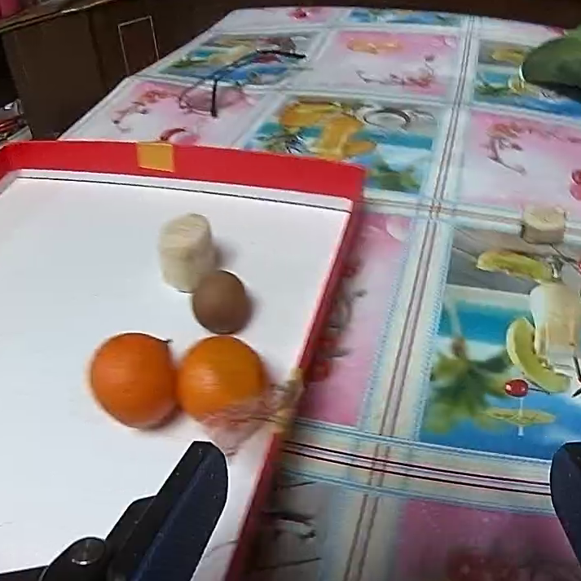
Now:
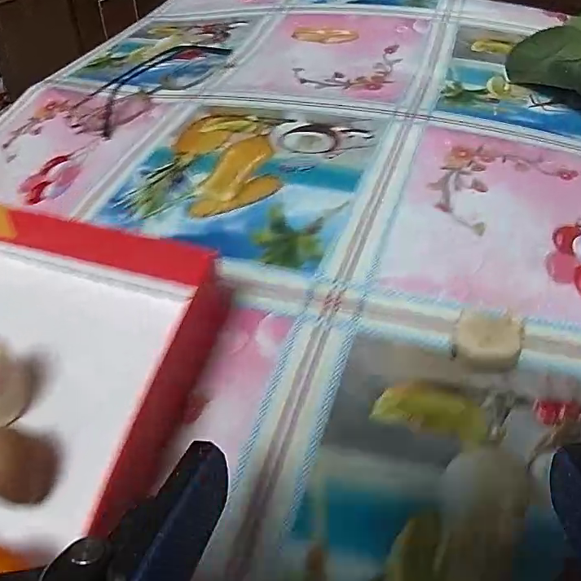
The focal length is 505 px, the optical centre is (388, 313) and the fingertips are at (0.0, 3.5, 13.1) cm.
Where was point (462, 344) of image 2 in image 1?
[528, 223]
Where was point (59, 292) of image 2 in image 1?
[228, 205]
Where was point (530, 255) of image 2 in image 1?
[559, 186]
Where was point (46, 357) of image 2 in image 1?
[226, 245]
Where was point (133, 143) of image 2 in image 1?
[241, 120]
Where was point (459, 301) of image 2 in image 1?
[517, 208]
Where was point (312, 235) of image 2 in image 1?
[409, 173]
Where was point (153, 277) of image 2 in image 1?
[309, 192]
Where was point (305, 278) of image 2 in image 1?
[412, 196]
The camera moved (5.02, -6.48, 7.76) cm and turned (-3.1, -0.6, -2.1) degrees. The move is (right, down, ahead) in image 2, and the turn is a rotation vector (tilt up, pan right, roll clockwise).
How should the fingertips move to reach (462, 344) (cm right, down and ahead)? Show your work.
Match in image 1: (528, 223)
Lens distortion: small
With the camera's turn undone = (528, 223) rotated by (3.1, 0.6, 2.1) degrees = (539, 200)
Disparity in y = 200 - 344 = -144 px
Pixels from centre = 200 - 313 = -113 px
Depth = (focal length * move down - pixels from centre * move ahead) / disparity = (505 * (-6.48) - (-113) * 7.76) / (-144) = (-3272.4 - (-876.88)) / (-144) = -2395.52 / (-144) = 16.6 cm
Right of the camera = (x - centre x) * depth / focal length = (462 - 388) * 16.6 / 505 = 2.4 cm
Down from the camera = (y - centre y) * depth / focal length = (344 - 313) * 16.6 / 505 = 1.0 cm
From the fingertips = (right, down, depth) - fingertips = (2.4, 1.0, 16.6) - (0.0, 3.5, 13.1) = (2.4, -2.5, 3.5) cm
Between the fingers? no
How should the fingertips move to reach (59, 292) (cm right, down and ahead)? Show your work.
Match in image 1: (228, 205)
Lens distortion: too large to triangulate
Estimated depth ≈ 17.2 cm
Right of the camera ≈ -13.2 cm
Down from the camera ≈ -0.8 cm
From the fingertips = (right, down, depth) - fingertips = (-13.2, -0.8, 17.2) - (0.0, 3.5, 13.1) = (-13.2, -4.3, 4.1) cm
Between the fingers? no
